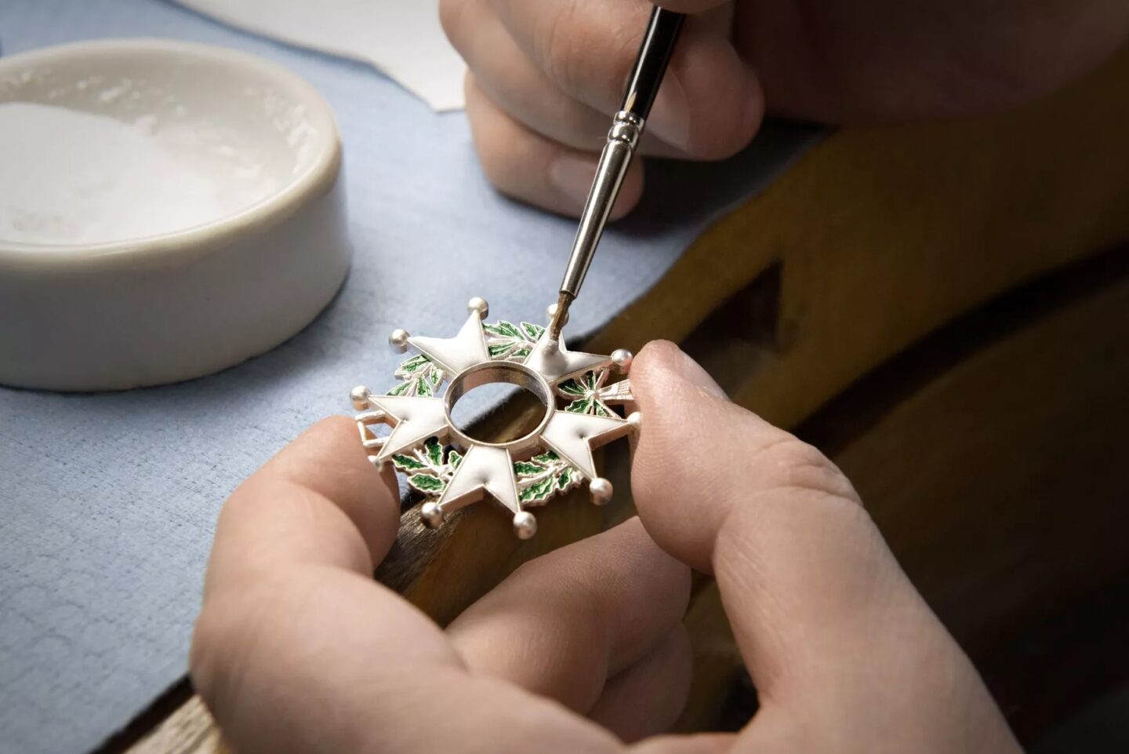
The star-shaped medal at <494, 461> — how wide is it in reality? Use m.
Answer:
Just about 0.040 m.
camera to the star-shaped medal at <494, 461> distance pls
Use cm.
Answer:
The depth is 21.3 cm.
